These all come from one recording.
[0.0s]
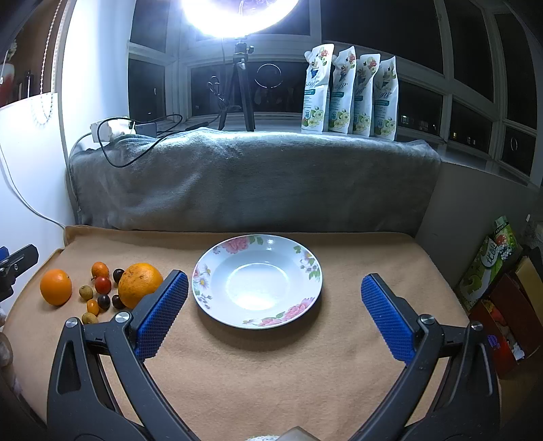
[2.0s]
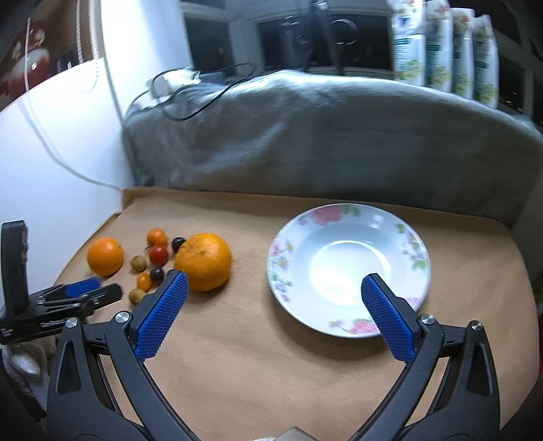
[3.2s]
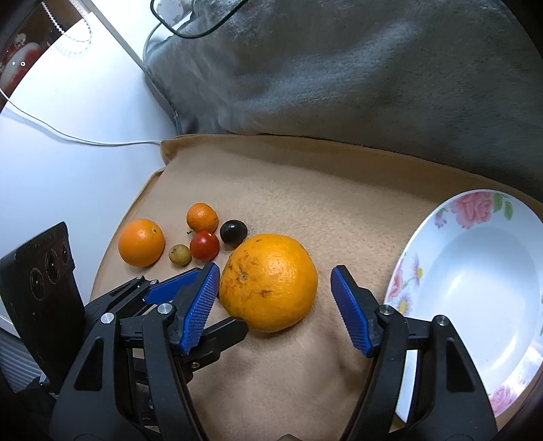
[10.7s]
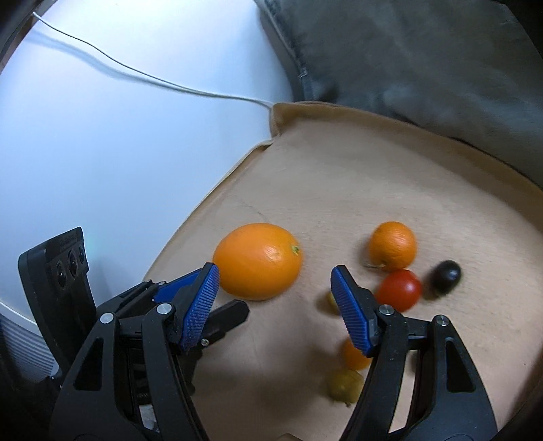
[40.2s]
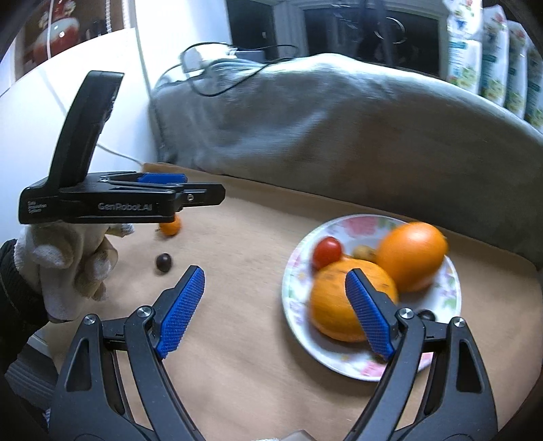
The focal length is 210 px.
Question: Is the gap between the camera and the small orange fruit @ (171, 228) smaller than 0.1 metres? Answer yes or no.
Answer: no

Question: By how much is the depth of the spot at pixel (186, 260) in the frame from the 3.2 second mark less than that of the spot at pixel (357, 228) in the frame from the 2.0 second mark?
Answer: 0.035 metres

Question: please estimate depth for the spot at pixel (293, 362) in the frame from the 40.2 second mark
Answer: 0.148 metres

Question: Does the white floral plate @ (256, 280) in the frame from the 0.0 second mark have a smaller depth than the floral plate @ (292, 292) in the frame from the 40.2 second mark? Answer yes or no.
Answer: no

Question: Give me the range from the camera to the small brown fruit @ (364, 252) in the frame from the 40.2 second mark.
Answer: 0.198 metres

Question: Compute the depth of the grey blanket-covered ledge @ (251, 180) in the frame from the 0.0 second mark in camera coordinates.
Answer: 0.328 metres

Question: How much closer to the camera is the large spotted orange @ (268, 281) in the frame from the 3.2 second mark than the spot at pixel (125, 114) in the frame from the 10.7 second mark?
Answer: 0.042 metres

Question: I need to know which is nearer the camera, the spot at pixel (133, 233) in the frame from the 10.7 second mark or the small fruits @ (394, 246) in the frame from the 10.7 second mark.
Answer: the small fruits @ (394, 246) in the frame from the 10.7 second mark

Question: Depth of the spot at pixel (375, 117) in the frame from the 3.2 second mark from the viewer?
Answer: 0.131 metres

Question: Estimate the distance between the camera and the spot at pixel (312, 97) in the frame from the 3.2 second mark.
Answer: 0.146 metres

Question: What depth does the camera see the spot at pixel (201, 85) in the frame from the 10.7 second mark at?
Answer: 0.197 metres

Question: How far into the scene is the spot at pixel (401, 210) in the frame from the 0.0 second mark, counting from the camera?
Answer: 0.355 metres

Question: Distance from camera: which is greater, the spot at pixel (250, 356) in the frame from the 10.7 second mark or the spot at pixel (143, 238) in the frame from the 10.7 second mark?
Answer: the spot at pixel (143, 238) in the frame from the 10.7 second mark

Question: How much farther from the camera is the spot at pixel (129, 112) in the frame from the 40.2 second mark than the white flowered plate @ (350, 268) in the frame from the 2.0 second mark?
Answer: 0.118 metres

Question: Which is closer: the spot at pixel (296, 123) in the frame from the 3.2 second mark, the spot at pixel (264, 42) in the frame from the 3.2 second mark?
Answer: the spot at pixel (264, 42) in the frame from the 3.2 second mark

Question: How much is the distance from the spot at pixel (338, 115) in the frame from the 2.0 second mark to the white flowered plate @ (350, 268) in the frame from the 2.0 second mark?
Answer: 0.180 metres

